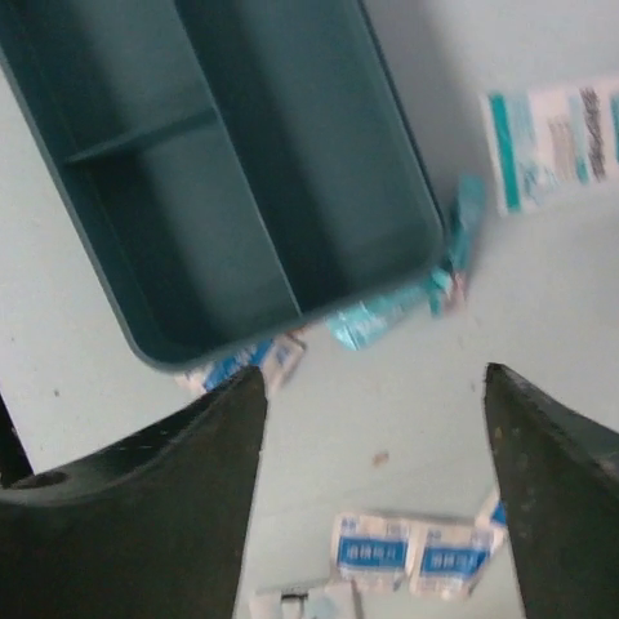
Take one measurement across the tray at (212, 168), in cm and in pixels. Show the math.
Real span ~ 15.9 cm
Edges: (60, 192), (383, 66)
Span in the image = sqrt((383 - 60)**2 + (192 - 66)**2) = 347 px
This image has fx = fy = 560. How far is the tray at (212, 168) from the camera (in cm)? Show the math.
Distance = focal length * real span / span in the image = 560 * 15.9 / 347 = 25.7 cm
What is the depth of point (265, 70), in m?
0.269
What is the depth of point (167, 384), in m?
0.295
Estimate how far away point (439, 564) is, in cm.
32.1
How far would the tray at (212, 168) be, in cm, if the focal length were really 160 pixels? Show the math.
Distance = focal length * real span / span in the image = 160 * 15.9 / 347 = 7.3 cm
